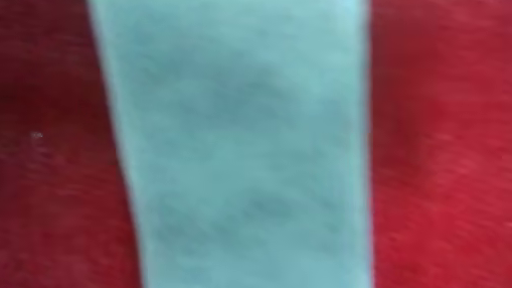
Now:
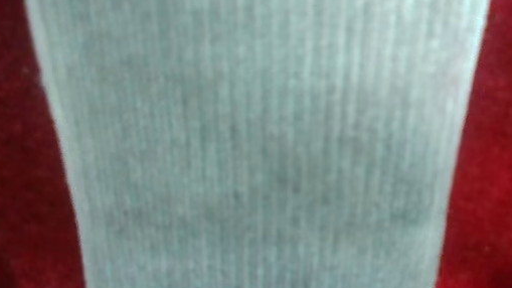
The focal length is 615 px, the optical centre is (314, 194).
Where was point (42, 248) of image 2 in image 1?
[111, 272]
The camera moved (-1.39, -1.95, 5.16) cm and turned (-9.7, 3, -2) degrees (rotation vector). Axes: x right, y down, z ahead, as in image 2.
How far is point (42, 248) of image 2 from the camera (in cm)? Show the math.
In image 1: (111, 272)
Lens distortion: small
With the camera's turn undone = (111, 272) rotated by (9.7, -3, 2) degrees = (75, 160)
Disparity in y = 160 − 248 = -88 px
Pixels from centre = 160 − 194 = -34 px
Depth = (focal length × move down − pixels from centre × move ahead) / disparity = (615 × (-1.95) − (-34) × 5.16) / (-88) = (-1199.25 − (-175.44)) / (-88) = -1023.81 / (-88) = 11.6 cm
